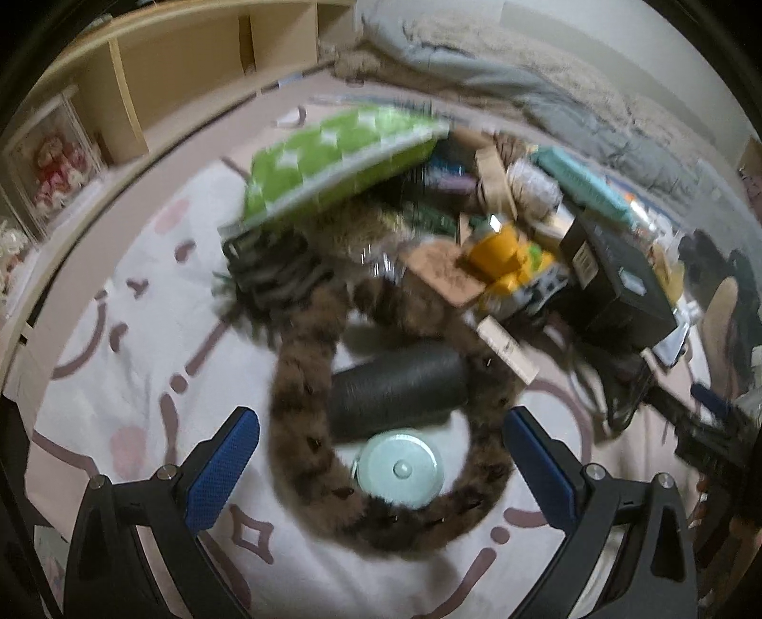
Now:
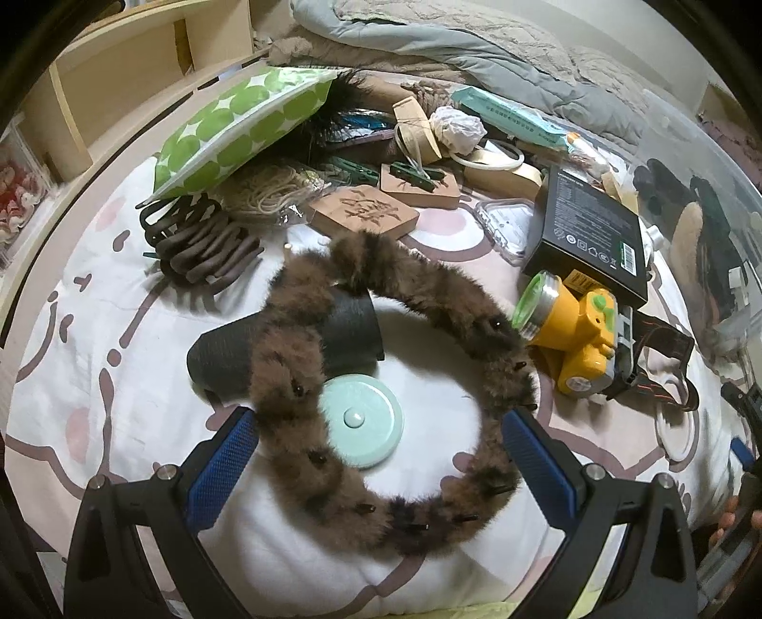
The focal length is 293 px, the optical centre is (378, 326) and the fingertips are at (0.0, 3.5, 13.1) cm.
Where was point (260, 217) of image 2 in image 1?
[350, 265]
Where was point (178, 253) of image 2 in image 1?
[267, 290]
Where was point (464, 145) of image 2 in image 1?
[539, 208]
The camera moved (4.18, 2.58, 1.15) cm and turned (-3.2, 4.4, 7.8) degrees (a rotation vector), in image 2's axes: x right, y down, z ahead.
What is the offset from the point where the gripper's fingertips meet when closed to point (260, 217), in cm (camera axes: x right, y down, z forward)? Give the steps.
Same point in image 1: (350, 265)
Lens distortion: too large to triangulate
Estimated depth ≈ 18.7 cm
Right of the camera ≈ -8.4 cm
Down from the camera ≈ -7.7 cm
From the fingertips = (right, down, depth) − fingertips = (-8.4, -7.7, 18.7) − (0.0, 3.5, 13.1) = (-8.4, -11.2, 5.6) cm
Would the fingertips close on that exact spot? no
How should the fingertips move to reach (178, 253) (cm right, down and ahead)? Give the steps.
Same point in image 1: (267, 290)
Lens distortion: too large to triangulate
Estimated depth ≈ 15.0 cm
Right of the camera ≈ -12.6 cm
Down from the camera ≈ -4.6 cm
From the fingertips = (right, down, depth) − fingertips = (-12.6, -4.6, 15.0) − (0.0, 3.5, 13.1) = (-12.6, -8.1, 1.9) cm
Would the fingertips close on that exact spot? no
